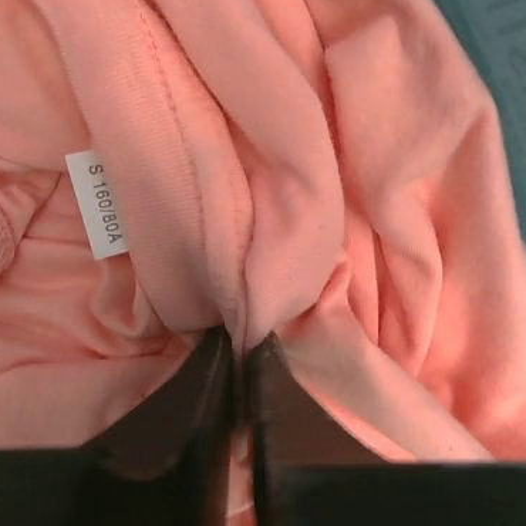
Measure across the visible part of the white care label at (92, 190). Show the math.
Actual size ~ 2.5 cm
Edges: (81, 152), (112, 256)
Apparent size = sqrt((112 - 81)**2 + (256 - 152)**2) = 109 px
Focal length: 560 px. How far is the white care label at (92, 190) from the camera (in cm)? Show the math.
Distance from the camera = focal length * actual size / apparent size = 560 * 2.5 / 109 = 12.8 cm
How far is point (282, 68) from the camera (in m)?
0.123
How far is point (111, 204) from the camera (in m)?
0.129
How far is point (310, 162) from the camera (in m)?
0.127
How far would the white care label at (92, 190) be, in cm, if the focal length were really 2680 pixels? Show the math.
Distance from the camera = focal length * actual size / apparent size = 2680 * 2.5 / 109 = 61.5 cm
